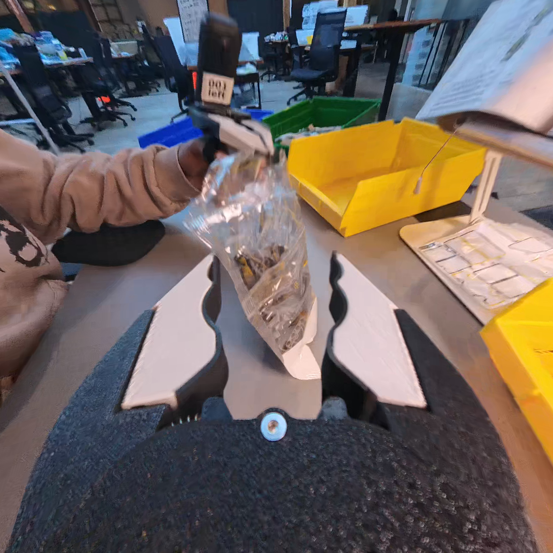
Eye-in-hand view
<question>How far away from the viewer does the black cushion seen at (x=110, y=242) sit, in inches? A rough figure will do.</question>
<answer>15 in</answer>
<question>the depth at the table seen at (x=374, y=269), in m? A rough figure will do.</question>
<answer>0.34 m</answer>
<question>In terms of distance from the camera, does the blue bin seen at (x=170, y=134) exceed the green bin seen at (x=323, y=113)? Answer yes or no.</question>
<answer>no</answer>
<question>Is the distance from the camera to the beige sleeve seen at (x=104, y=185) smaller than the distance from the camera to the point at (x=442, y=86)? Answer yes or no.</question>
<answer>no</answer>
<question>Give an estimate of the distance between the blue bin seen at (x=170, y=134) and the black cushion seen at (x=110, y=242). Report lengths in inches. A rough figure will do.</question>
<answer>14 in</answer>
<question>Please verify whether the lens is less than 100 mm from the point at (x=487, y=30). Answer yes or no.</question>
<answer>no</answer>
